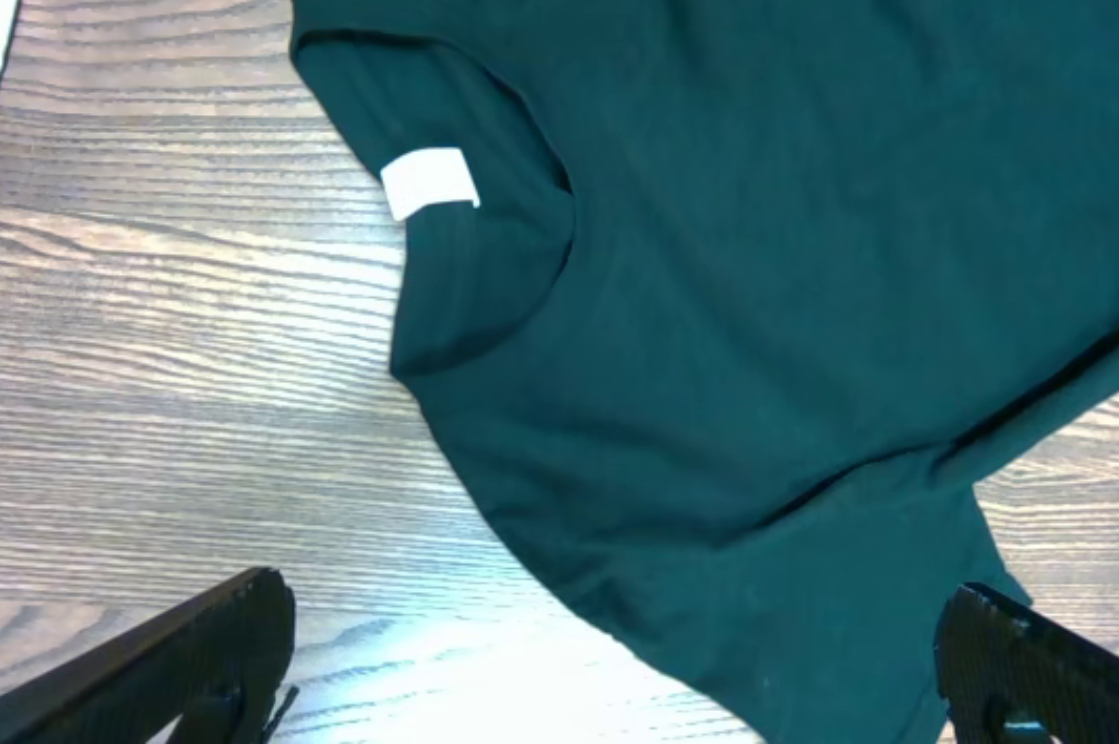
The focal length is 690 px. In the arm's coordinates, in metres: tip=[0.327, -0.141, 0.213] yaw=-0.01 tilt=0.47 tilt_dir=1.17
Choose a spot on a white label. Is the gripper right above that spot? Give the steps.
White label: pixel (430, 181)
Where the gripper would land: (526, 431)
Error right in the picture ≈ -0.042 m
Error up in the picture ≈ 0.109 m
Picture right, in the arm's axes = (cos(yaw), sin(yaw)) = (cos(-0.01), sin(-0.01)) = (1.000, -0.010)
Picture up, in the arm's axes = (-sin(yaw), cos(yaw)) = (0.010, 1.000)
Move = error right · picture right + error up · picture up = -0.042 · (1.000, -0.010) + 0.109 · (0.010, 1.000) = (-0.041, 0.109) m
Goal = tip + move = (0.327, -0.141) + (-0.041, 0.109) = (0.286, -0.032) m
Length of the move = √((-0.041)² + 0.109²) = 0.116 m
Lined up (within 0.02 m)? 0.116 ≥ 0.02, so no
